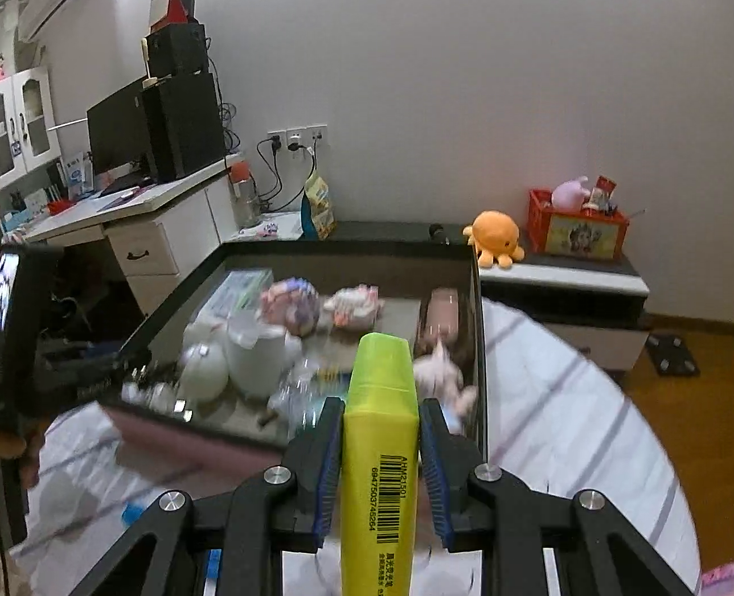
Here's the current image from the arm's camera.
| camera proximity the surface at <636, 332> vs the surface at <316, 313> | the surface at <316, 313> |
| camera range to the surface at <326, 166> | 126.5 cm |
| distance camera to the surface at <431, 237> | 115.8 cm |
| the surface at <410, 399> distance to camera | 10.8 cm |
| sensor-to-surface at <491, 340> distance | 28.9 cm |
| camera range to the surface at <180, 262> | 101.8 cm |
| the surface at <326, 166> to the surface at <431, 237> dist | 48.7 cm |
